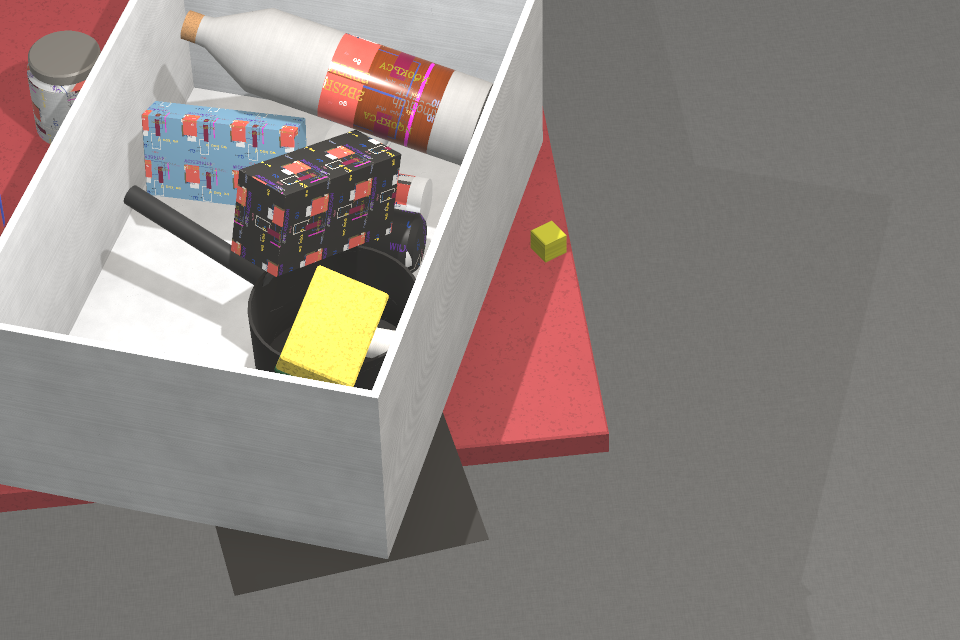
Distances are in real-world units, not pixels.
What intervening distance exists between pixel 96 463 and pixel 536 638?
107.7cm

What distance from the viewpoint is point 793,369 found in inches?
157.33

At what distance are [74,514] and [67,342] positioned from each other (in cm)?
125.5

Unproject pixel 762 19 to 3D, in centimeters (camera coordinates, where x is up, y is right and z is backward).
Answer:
(46.8, 44.0, -452.5)

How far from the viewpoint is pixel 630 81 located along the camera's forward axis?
4.427m

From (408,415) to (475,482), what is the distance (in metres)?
1.178

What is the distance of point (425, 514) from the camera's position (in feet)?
9.023

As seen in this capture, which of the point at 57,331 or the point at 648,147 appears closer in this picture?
the point at 57,331

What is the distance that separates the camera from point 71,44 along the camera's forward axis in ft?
10.115

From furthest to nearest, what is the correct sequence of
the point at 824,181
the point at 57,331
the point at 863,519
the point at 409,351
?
the point at 824,181 > the point at 863,519 > the point at 57,331 > the point at 409,351

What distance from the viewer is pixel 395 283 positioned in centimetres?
287.3

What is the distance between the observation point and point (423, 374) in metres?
2.725

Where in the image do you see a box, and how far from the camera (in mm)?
[210, 148], 2930 mm

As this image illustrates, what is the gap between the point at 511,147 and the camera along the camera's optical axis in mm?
2954

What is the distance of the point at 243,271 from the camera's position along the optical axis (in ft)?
9.347

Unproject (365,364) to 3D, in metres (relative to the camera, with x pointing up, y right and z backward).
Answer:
(-0.042, -0.109, -2.757)

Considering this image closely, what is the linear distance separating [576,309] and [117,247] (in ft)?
1.584

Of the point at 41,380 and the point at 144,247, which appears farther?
the point at 144,247

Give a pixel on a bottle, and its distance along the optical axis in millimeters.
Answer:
(345, 79), 2847 millimeters
